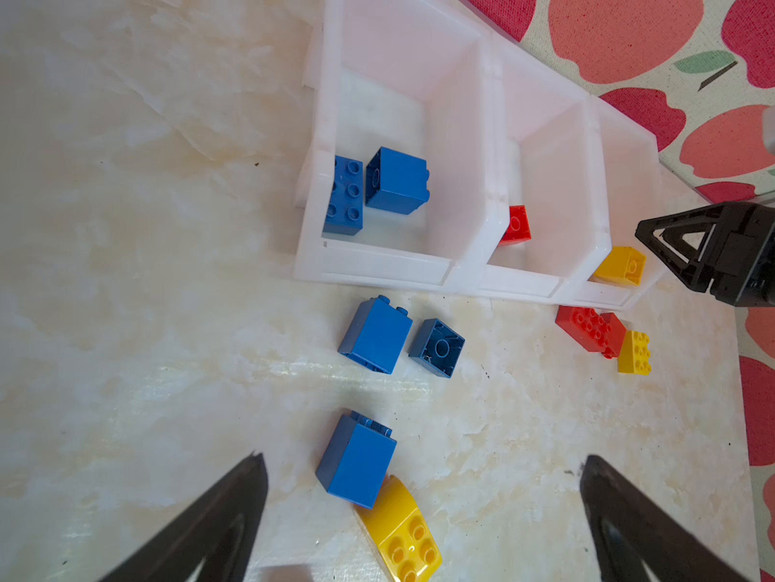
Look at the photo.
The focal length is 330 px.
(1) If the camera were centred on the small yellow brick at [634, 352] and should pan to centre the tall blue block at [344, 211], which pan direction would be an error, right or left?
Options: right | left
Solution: right
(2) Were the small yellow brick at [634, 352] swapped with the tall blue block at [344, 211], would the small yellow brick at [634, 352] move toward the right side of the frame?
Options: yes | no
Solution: no
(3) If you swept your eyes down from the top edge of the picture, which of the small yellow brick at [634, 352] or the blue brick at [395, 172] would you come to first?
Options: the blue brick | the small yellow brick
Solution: the blue brick
